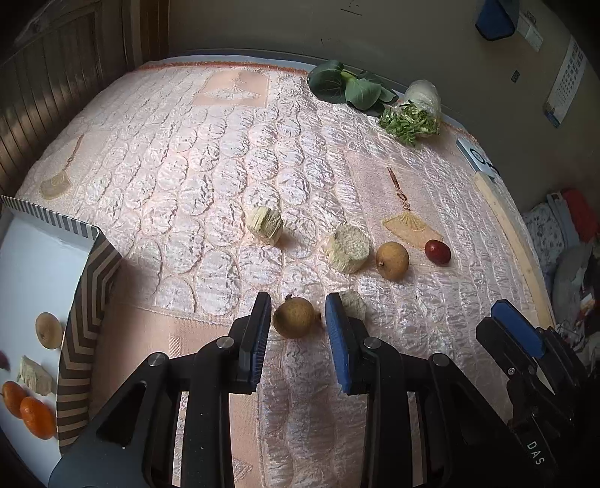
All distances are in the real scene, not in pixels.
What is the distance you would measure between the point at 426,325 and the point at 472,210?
0.663 ft

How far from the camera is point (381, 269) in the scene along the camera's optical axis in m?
0.160

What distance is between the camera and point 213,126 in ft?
0.710

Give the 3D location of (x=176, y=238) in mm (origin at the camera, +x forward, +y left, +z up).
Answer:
(147, 85, 5)

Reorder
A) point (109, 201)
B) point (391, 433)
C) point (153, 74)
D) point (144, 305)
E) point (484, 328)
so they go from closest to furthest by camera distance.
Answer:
1. point (391, 433)
2. point (484, 328)
3. point (144, 305)
4. point (109, 201)
5. point (153, 74)

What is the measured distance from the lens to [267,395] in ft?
0.371

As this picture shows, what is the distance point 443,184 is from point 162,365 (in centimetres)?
33.4

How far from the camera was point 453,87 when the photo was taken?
17.67 inches

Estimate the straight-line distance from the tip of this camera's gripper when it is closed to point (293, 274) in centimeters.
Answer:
2.9

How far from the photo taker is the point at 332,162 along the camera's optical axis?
0.730 ft

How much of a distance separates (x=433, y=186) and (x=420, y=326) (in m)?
0.182

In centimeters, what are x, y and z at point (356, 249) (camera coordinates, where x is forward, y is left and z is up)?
(15.5, -4.1, -0.3)

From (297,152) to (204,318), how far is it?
17.2 centimetres

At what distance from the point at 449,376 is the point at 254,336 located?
0.073m

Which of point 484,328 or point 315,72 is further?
point 315,72

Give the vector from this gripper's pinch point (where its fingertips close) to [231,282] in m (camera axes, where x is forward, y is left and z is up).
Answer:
(0.012, 0.042, 0.011)

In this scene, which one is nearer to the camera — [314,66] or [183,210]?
[183,210]

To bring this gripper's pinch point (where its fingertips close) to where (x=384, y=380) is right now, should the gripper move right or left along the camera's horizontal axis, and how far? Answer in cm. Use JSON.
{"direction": "right", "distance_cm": 2.7}

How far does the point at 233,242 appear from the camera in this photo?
6.19 inches

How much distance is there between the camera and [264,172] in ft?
0.644

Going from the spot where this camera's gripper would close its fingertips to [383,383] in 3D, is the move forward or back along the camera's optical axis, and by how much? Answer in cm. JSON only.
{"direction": "back", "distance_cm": 7.3}

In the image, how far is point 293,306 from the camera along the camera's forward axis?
0.125m

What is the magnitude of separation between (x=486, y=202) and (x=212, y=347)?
401 mm

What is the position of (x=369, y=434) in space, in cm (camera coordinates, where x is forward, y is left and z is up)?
(4.4, -1.9, -5.1)

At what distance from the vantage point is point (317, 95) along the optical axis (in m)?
0.291

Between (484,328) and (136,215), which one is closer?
(484,328)

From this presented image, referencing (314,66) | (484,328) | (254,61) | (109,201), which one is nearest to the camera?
(484,328)
